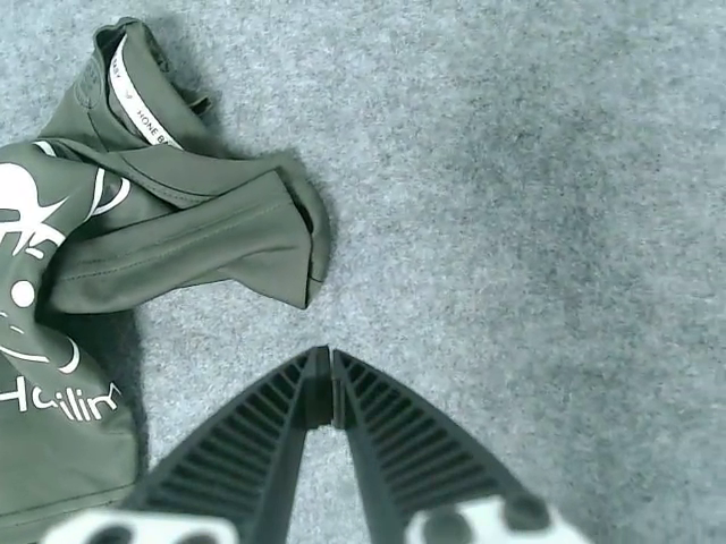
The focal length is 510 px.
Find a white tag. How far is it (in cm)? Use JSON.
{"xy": [140, 113], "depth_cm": 25.1}
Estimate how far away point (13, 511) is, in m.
0.263
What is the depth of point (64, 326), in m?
0.259
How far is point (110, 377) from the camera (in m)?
0.284
